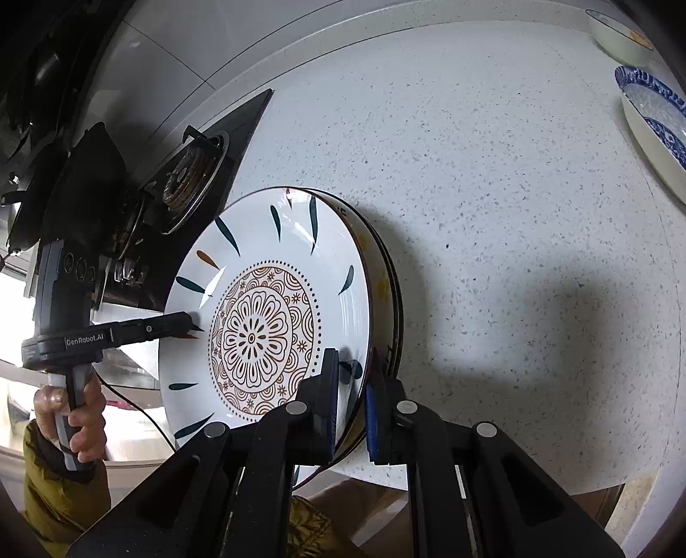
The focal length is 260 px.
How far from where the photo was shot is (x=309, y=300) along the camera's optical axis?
0.578 ft

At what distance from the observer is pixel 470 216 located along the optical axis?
0.157 metres

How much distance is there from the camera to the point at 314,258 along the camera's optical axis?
17.8 centimetres

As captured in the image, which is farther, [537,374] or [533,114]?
[533,114]

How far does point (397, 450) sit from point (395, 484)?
0.092 m

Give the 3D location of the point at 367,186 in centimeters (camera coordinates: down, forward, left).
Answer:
(-8.3, 20.2, -1.9)

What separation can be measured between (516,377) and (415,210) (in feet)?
0.424

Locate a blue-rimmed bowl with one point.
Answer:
(651, 115)

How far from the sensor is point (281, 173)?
265mm

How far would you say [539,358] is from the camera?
11.3cm

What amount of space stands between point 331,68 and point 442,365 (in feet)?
1.507

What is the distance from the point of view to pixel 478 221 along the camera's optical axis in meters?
0.153

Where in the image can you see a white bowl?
(618, 34)

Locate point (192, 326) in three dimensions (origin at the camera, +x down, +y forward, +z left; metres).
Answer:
(0.036, 0.217, 0.143)

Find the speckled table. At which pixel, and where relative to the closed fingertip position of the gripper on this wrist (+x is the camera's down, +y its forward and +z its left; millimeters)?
[492, 171], offset (-123, 28, -109)

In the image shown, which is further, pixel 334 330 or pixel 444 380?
pixel 334 330

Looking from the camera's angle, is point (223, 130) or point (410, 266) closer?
point (410, 266)

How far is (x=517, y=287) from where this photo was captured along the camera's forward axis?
0.429 feet

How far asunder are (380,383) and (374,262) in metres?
0.067

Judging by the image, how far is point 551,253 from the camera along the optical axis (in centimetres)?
12.4
